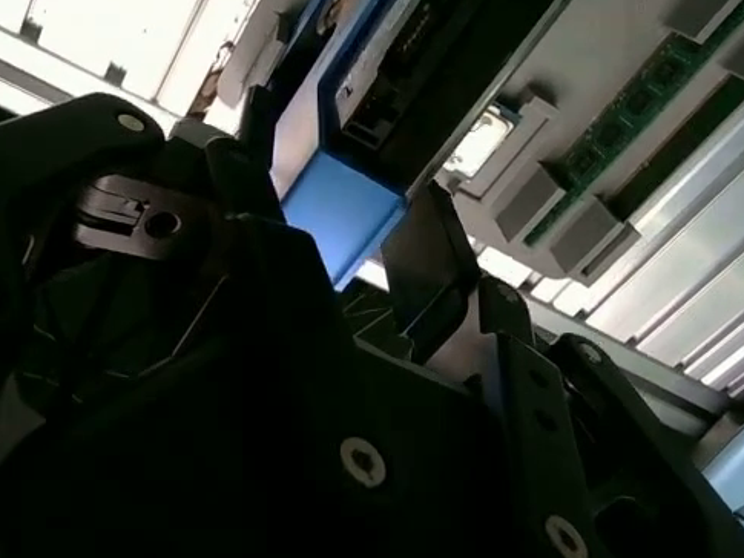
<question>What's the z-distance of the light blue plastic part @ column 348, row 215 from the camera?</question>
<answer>I'd say 4.8 inches.</answer>
